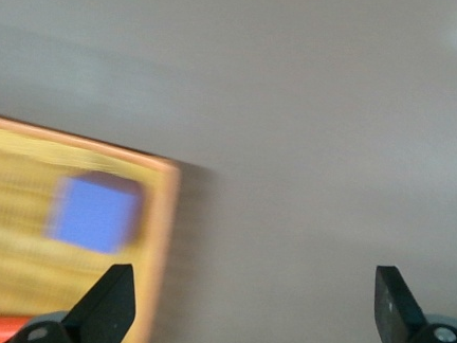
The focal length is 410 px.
Prompt: How far are you from the yellow tray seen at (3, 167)? Measure from the fingertips. Answer in metres. Round it. Return JSON.
Response: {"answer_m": 0.40}

